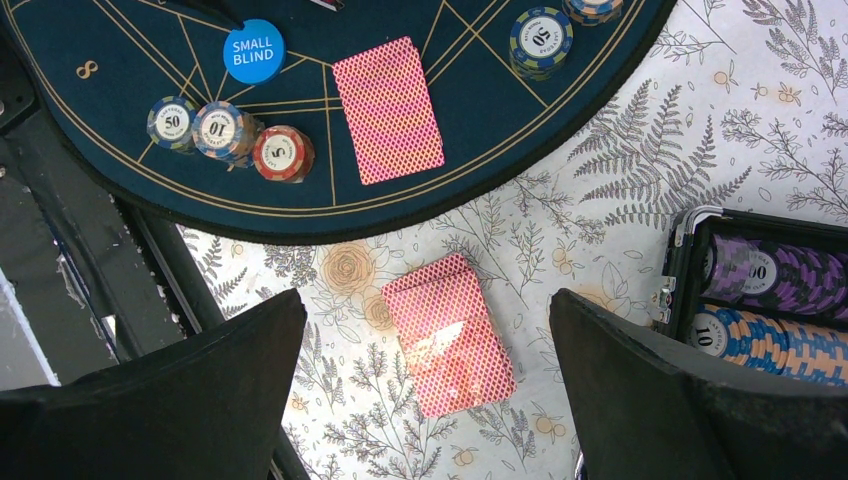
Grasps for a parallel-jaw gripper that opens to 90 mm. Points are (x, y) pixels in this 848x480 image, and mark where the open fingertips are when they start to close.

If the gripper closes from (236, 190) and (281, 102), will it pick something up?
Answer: Yes

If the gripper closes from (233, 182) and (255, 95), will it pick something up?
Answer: Yes

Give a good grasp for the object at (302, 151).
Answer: [[248, 182], [274, 109]]

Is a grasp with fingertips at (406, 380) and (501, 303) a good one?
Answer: Yes

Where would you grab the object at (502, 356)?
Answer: [[392, 352], [508, 311]]

